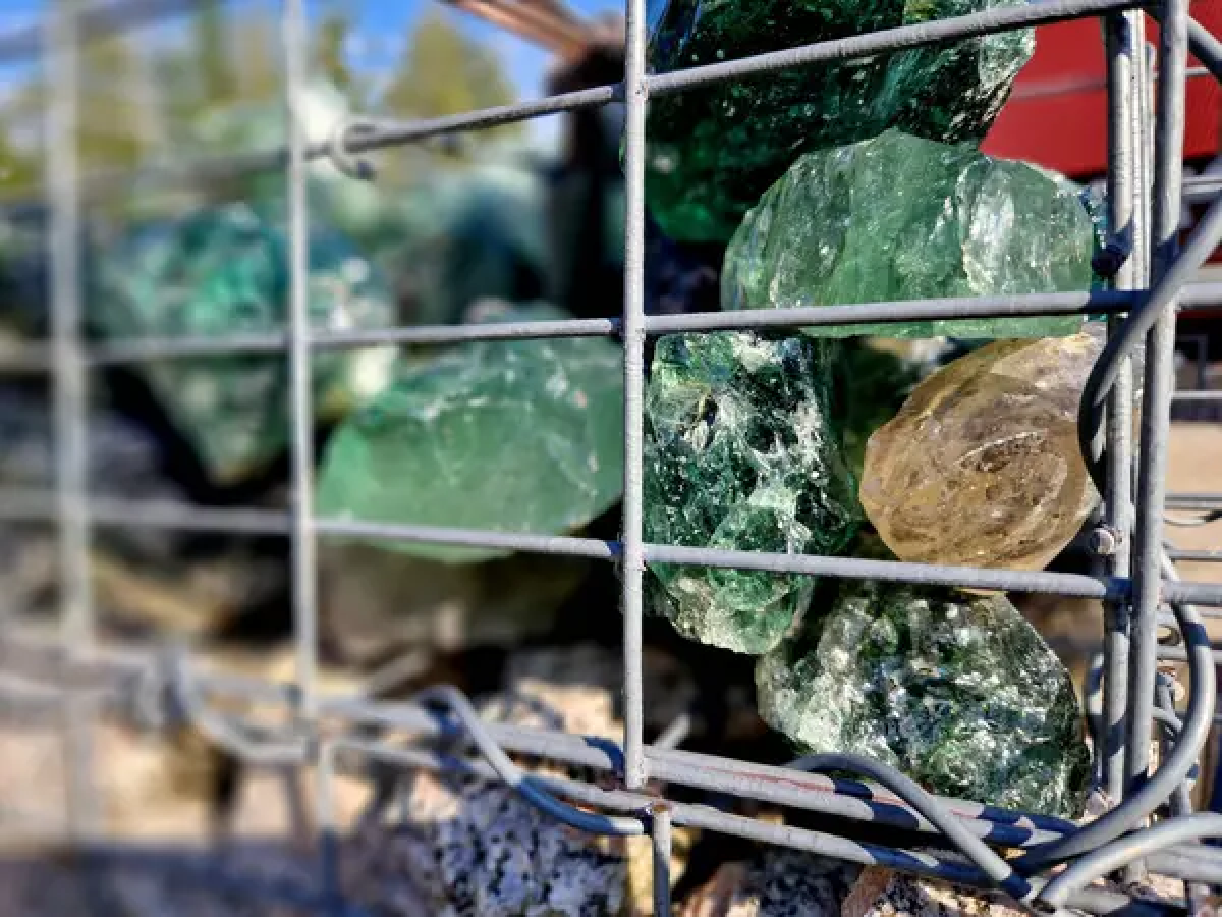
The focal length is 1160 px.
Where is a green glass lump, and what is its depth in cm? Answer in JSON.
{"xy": [913, 237], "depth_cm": 24.5}
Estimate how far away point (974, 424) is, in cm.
24.6
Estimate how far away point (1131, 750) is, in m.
0.217
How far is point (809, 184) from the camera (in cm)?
25.5
